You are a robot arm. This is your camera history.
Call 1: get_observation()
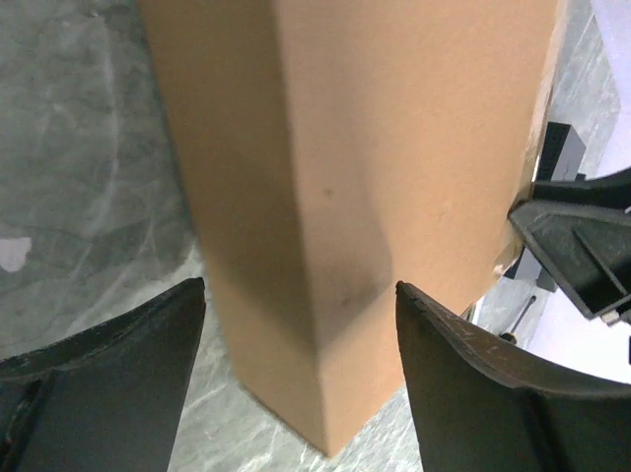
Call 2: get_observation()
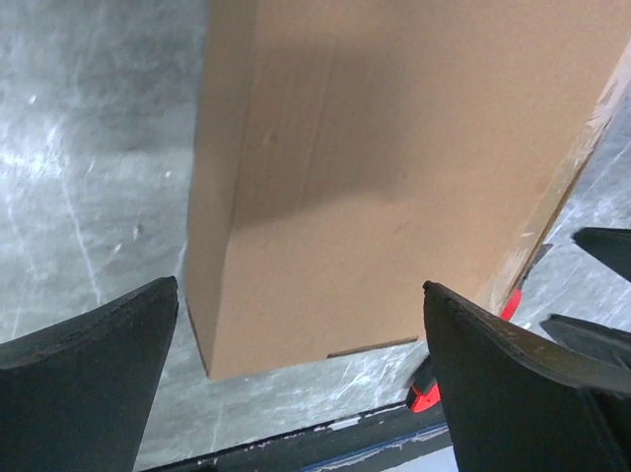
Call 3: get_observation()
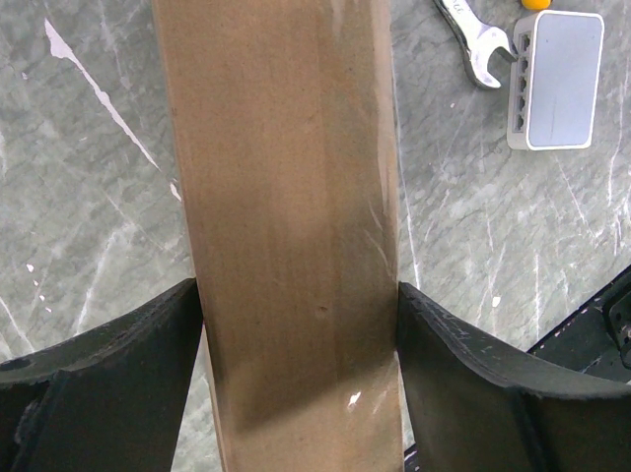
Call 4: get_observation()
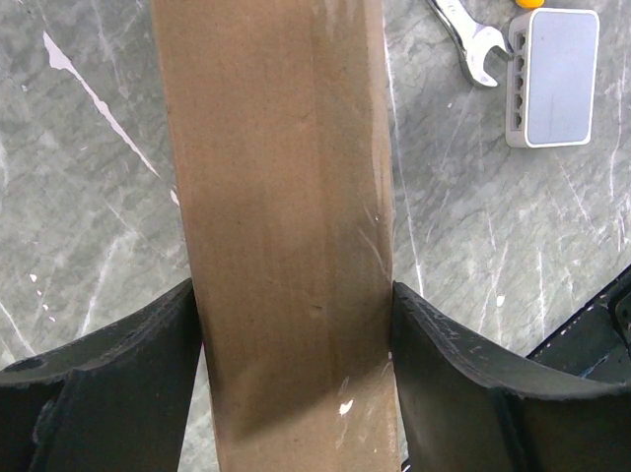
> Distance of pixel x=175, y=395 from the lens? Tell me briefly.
The camera depth at pixel x=175, y=395 is 112 mm.
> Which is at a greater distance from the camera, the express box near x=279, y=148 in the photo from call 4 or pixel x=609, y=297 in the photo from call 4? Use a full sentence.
Of the express box near x=279, y=148 in the photo from call 4 and pixel x=609, y=297 in the photo from call 4, the one sitting further away is pixel x=609, y=297 in the photo from call 4.
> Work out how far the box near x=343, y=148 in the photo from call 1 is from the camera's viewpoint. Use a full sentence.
By my estimate, the box near x=343, y=148 in the photo from call 1 is 118 mm from the camera.
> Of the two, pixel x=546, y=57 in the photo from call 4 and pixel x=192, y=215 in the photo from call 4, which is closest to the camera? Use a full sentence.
Of pixel x=546, y=57 in the photo from call 4 and pixel x=192, y=215 in the photo from call 4, the camera is closer to pixel x=192, y=215 in the photo from call 4.
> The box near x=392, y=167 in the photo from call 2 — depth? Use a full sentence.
The box near x=392, y=167 in the photo from call 2 is at a depth of 167 mm.
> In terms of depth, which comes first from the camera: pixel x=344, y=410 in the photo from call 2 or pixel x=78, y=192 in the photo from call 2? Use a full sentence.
Of pixel x=344, y=410 in the photo from call 2 and pixel x=78, y=192 in the photo from call 2, the camera is closer to pixel x=78, y=192 in the photo from call 2.
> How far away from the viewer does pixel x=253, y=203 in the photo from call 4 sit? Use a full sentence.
Pixel x=253, y=203 in the photo from call 4 is at a depth of 116 mm.
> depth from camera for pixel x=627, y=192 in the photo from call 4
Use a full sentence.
The camera sees pixel x=627, y=192 in the photo from call 4 at a depth of 411 mm.
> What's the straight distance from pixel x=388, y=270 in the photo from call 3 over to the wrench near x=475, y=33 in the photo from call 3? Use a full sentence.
The distance separating pixel x=388, y=270 in the photo from call 3 and the wrench near x=475, y=33 in the photo from call 3 is roughly 269 mm.
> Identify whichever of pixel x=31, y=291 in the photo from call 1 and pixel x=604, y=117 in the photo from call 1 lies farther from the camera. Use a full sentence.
When pixel x=31, y=291 in the photo from call 1 and pixel x=604, y=117 in the photo from call 1 are compared by camera distance, the farther is pixel x=604, y=117 in the photo from call 1.
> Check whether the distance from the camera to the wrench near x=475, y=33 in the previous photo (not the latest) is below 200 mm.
No
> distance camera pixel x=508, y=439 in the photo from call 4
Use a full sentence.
Relative to the camera, pixel x=508, y=439 in the photo from call 4 sits at a depth of 57 mm.
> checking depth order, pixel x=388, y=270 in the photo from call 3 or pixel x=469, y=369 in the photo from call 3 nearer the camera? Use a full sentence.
In the comparison between pixel x=388, y=270 in the photo from call 3 and pixel x=469, y=369 in the photo from call 3, the closer to the camera is pixel x=469, y=369 in the photo from call 3.
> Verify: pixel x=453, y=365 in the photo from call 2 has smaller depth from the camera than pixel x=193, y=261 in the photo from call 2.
Yes
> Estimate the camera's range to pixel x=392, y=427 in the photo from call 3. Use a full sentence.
The depth of pixel x=392, y=427 in the photo from call 3 is 141 mm.
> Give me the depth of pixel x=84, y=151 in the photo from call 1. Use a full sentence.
The camera depth at pixel x=84, y=151 in the photo from call 1 is 127 mm.
